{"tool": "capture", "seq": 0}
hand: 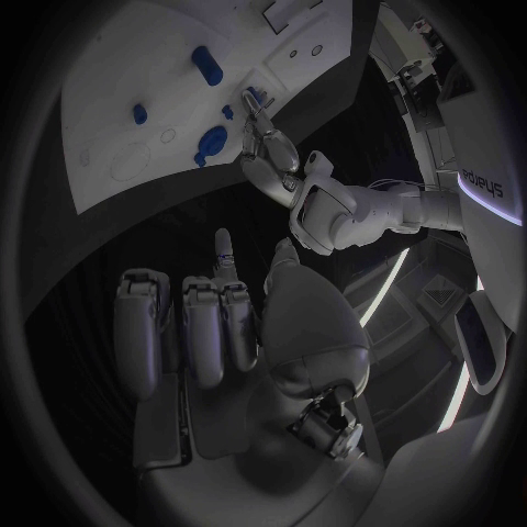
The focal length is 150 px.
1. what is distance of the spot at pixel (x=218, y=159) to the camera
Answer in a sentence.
The estimated depth of the spot at pixel (x=218, y=159) from the camera is 13.2 inches.
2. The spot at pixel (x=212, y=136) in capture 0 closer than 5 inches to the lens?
No
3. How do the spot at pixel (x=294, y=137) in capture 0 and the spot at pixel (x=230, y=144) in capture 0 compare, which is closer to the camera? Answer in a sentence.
The spot at pixel (x=294, y=137) in capture 0 and the spot at pixel (x=230, y=144) in capture 0 differ in depth, and the closer of them is the spot at pixel (x=230, y=144) in capture 0.
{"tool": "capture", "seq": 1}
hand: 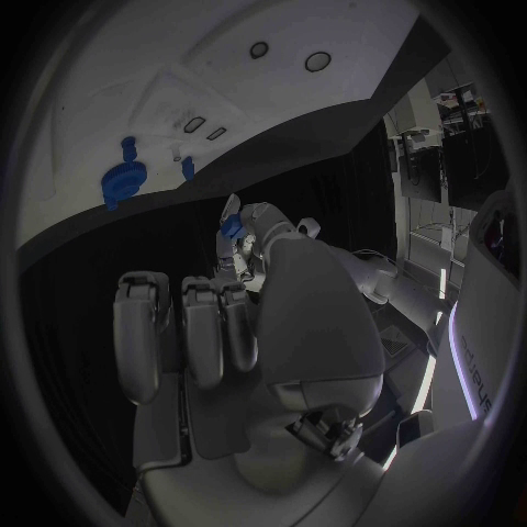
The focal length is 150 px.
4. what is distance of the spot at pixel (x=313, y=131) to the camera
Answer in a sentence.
The spot at pixel (x=313, y=131) is at a depth of 9.1 inches.
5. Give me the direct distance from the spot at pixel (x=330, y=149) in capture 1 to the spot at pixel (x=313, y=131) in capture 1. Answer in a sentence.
Taking depth into account, the spot at pixel (x=330, y=149) in capture 1 and the spot at pixel (x=313, y=131) in capture 1 are 8.4 inches apart.
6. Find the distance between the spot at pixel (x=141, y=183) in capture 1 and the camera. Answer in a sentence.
The spot at pixel (x=141, y=183) in capture 1 lies at roughly 5.7 inches from the camera.
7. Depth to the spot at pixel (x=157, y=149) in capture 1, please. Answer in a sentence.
The spot at pixel (x=157, y=149) in capture 1 lies at roughly 5.0 inches from the camera.
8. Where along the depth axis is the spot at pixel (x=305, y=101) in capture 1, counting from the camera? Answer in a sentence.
The spot at pixel (x=305, y=101) in capture 1 appears at a camera distance of 5.0 inches.
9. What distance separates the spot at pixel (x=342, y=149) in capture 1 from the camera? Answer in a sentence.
By my estimate, the spot at pixel (x=342, y=149) in capture 1 is 15.3 inches from the camera.
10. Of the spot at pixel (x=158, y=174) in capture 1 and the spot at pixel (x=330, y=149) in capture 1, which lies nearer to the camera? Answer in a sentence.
Comparing how far the spot at pixel (x=158, y=174) in capture 1 and the spot at pixel (x=330, y=149) in capture 1 are from the camera, the nearer is the spot at pixel (x=158, y=174) in capture 1.
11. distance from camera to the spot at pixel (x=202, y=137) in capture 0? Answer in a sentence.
Along the camera's viewing axis, the spot at pixel (x=202, y=137) in capture 0 is 8.6 inches out.
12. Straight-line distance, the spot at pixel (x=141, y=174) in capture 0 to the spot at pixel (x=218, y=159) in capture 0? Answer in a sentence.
The actual distance between the spot at pixel (x=141, y=174) in capture 0 and the spot at pixel (x=218, y=159) in capture 0 is close to 8.1 inches.
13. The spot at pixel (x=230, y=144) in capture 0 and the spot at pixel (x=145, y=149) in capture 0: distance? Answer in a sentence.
The distance from the spot at pixel (x=230, y=144) in capture 0 to the spot at pixel (x=145, y=149) in capture 0 is 8.4 inches.
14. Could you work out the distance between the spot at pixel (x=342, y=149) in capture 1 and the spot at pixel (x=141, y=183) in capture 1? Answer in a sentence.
From the spot at pixel (x=342, y=149) in capture 1 to the spot at pixel (x=141, y=183) in capture 1 it is 21.3 inches.
